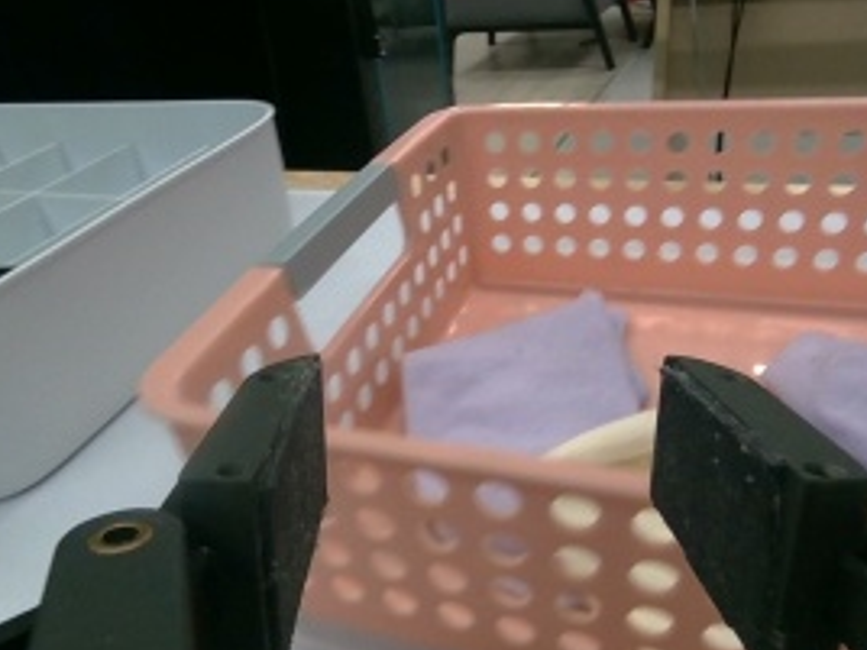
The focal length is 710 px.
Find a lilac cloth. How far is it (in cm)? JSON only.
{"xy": [515, 386], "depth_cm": 25.2}
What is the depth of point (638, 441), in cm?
20.3
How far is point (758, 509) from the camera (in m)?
0.072
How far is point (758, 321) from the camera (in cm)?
28.6
